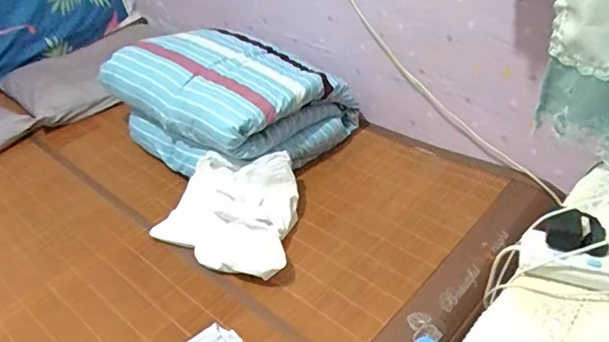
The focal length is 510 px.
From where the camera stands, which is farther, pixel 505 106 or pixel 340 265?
pixel 505 106

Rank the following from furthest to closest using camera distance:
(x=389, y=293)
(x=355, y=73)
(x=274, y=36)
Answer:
(x=274, y=36) > (x=355, y=73) > (x=389, y=293)

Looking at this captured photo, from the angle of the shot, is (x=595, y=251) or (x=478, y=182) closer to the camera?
(x=595, y=251)

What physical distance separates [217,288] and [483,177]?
770mm

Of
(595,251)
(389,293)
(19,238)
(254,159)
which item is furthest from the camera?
(19,238)

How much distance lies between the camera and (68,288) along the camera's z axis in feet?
4.292

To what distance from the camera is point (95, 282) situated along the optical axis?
127.9 cm

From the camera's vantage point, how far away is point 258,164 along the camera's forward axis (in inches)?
51.74

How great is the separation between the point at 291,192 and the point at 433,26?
58.8 centimetres

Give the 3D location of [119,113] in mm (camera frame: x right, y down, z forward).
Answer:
(-686, -213, 1889)

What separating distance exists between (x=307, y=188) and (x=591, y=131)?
76.4 centimetres

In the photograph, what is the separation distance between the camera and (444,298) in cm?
110.1

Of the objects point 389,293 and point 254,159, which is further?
point 254,159

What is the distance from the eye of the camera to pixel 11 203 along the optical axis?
159.2cm

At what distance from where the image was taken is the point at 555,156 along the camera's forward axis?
131.0cm

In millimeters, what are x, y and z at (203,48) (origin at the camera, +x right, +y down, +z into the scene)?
(-297, -359, 1490)

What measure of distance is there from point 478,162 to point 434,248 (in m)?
0.378

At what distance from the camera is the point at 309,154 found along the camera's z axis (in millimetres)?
1504

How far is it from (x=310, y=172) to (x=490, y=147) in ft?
1.697

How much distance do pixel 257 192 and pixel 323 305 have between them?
0.336 m

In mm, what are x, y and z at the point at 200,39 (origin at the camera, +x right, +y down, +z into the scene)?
(-318, -401, 1554)

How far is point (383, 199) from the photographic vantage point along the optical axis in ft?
4.581

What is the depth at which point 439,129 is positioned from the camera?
5.036 ft
